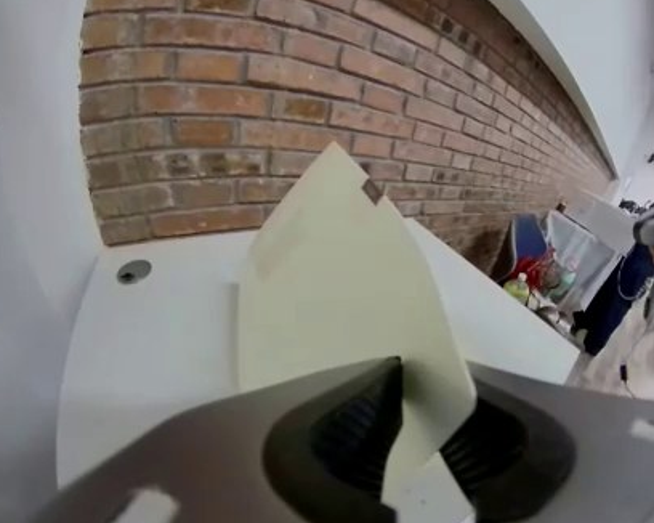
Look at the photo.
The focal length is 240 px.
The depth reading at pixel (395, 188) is 643 millimetres.
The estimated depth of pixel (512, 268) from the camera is 773 millimetres.
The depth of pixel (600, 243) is 913 millimetres.
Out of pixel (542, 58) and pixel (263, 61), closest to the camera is pixel (263, 61).
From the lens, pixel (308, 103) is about 439 millimetres away.
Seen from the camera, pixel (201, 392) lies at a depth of 278 millimetres.
